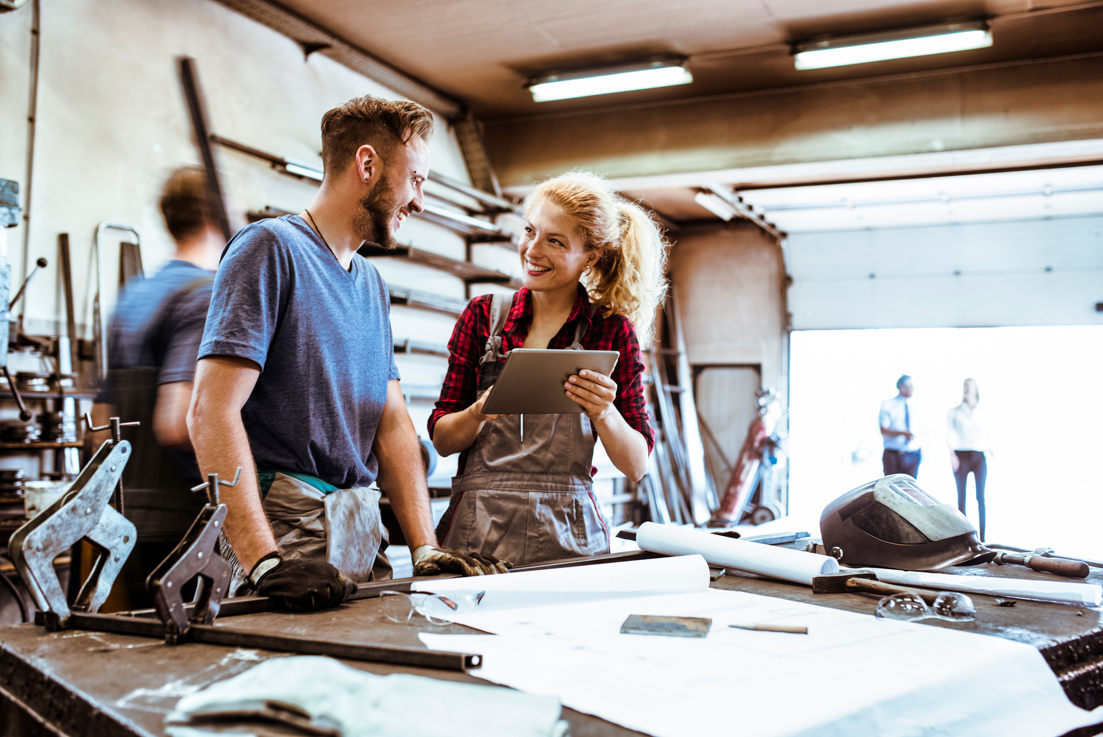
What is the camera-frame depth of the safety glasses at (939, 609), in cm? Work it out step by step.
Edges: (875, 609), (974, 609)
Real size across the line of sight ≈ 15.7 cm
Size in pixels = 974 - 875 = 99 px
Focal length ≈ 800 px
Distance = focal length · real size / size in pixels = 800 · 15.7 / 99 = 126.9 cm
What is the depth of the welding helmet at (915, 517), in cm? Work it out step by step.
Edges: (827, 554), (994, 554)
Real size across the line of sight ≈ 35.2 cm
Size in pixels = 994 - 827 = 167 px
Distance = focal length · real size / size in pixels = 800 · 35.2 / 167 = 168.6 cm
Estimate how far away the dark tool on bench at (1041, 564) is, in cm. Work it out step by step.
Edges: (996, 555), (1089, 571)
Real size across the line of sight ≈ 19.5 cm
Size in pixels = √((1089 - 996)² + (571 - 555)²) = 94 px
Distance = focal length · real size / size in pixels = 800 · 19.5 / 94 = 166.0 cm
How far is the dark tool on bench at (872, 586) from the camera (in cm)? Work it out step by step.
Edges: (813, 577), (973, 606)
Real size across the line of sight ≈ 29.5 cm
Size in pixels = √((973 - 813)² + (606 - 577)²) = 163 px
Distance = focal length · real size / size in pixels = 800 · 29.5 / 163 = 144.8 cm
